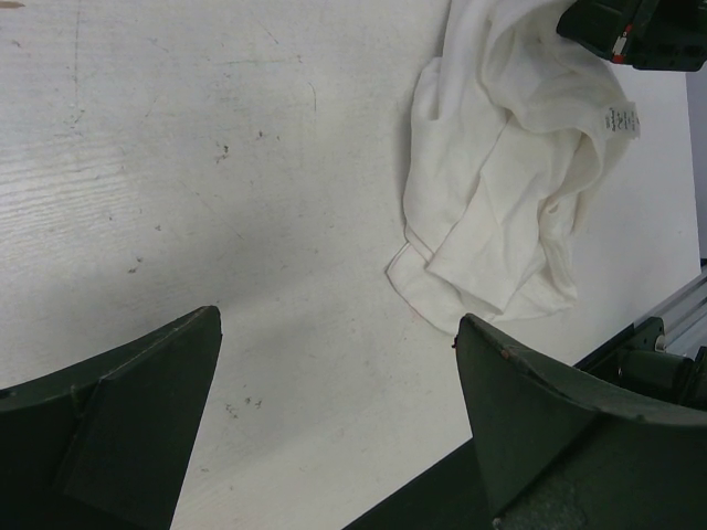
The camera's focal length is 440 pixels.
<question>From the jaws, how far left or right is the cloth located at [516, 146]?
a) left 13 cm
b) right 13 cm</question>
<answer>b) right 13 cm</answer>
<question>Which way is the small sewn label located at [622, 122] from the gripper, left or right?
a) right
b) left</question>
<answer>a) right</answer>
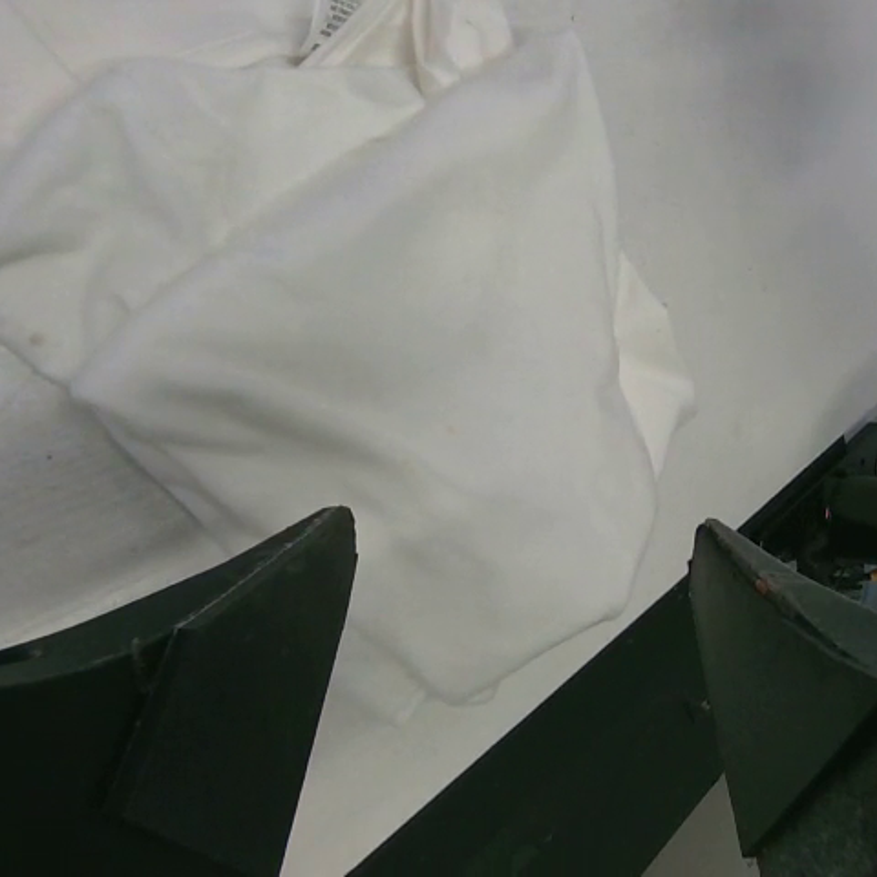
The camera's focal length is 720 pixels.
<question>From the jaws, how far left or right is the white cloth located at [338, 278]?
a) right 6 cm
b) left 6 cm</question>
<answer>b) left 6 cm</answer>
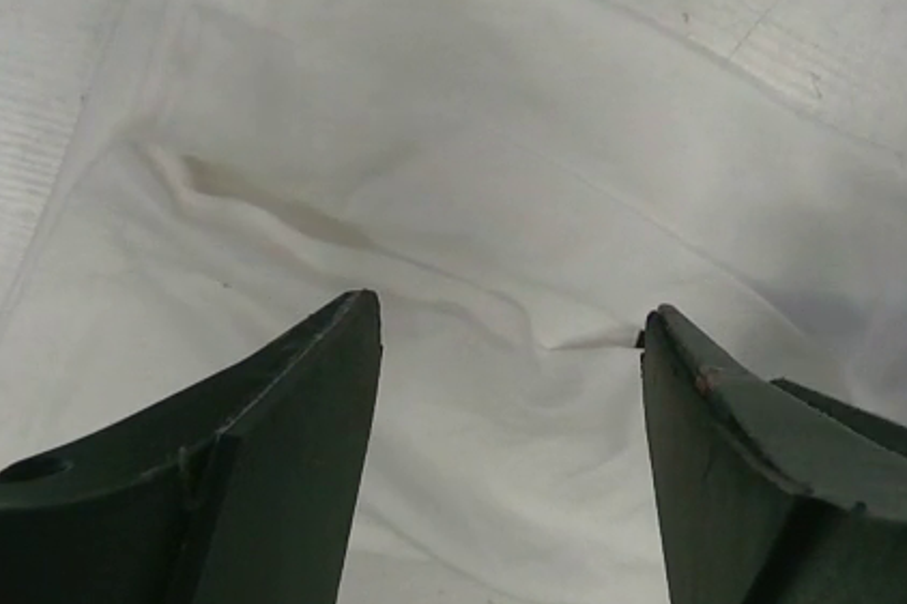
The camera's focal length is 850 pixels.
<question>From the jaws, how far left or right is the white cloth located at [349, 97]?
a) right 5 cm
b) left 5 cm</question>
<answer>b) left 5 cm</answer>
